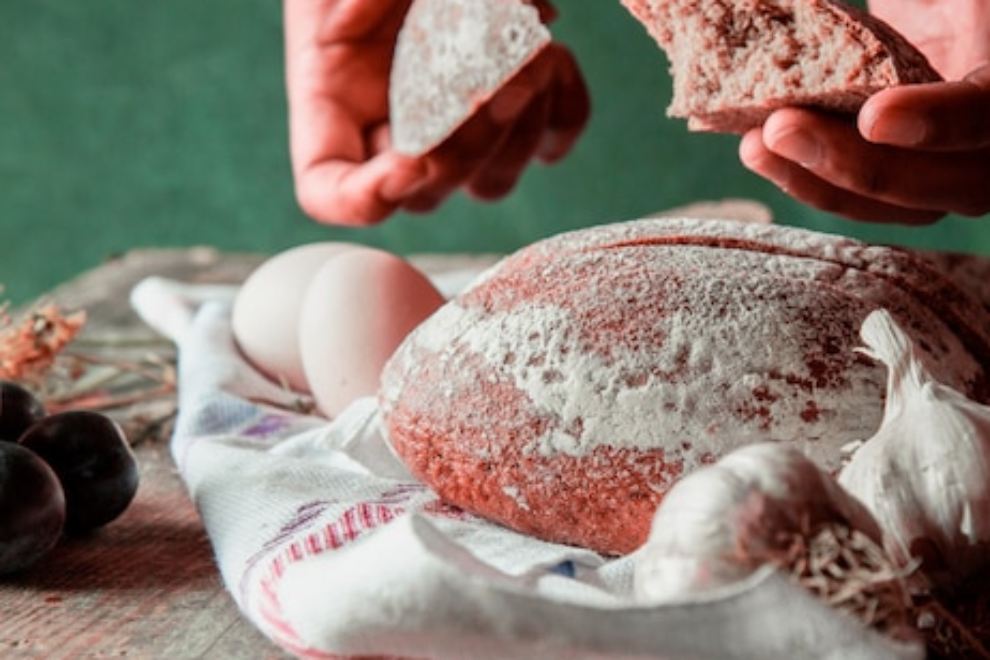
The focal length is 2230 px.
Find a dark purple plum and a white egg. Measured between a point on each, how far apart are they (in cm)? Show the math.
Dark purple plum: at (86, 466), depth ≈ 74.2 cm
White egg: at (358, 322), depth ≈ 82.6 cm
Gap in the image plane ≈ 9.3 cm
Depth gap = 82.6 - 74.2 = 8.4 cm
Distance = √(gap in the image plane² + depth gap²) = √(9.3² + 8.4²) = 12.5 cm
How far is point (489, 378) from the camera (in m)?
0.714
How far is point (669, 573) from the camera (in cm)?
59.8
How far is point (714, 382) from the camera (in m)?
0.688
